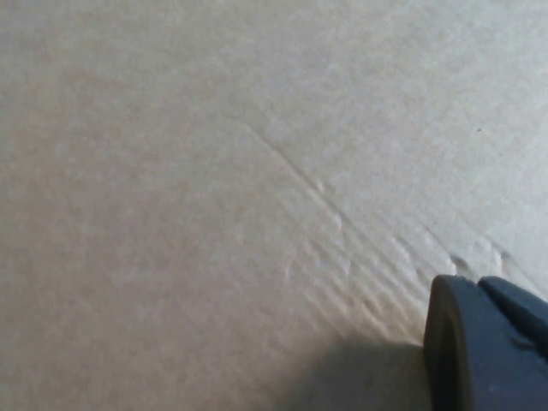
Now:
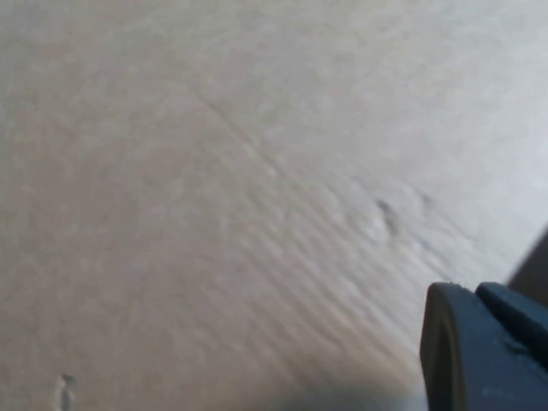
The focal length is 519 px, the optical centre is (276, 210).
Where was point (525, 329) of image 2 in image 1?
on the gripper
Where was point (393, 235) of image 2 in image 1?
hidden
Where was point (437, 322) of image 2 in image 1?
on the gripper
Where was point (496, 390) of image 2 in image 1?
on the gripper
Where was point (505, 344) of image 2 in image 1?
on the gripper
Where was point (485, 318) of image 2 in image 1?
on the gripper
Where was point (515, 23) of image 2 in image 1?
out of view
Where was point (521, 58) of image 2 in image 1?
out of view
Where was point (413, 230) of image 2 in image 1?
hidden
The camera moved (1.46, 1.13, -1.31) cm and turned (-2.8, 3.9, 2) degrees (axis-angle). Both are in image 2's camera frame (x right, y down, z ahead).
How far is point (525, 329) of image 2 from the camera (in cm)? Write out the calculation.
Same point in image 1: it moves with the camera, so can't triangulate
Depth ≈ 9.3 cm
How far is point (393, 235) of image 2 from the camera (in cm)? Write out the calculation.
Same point in image 1: hidden, so can't triangulate
Depth ≈ 25.8 cm
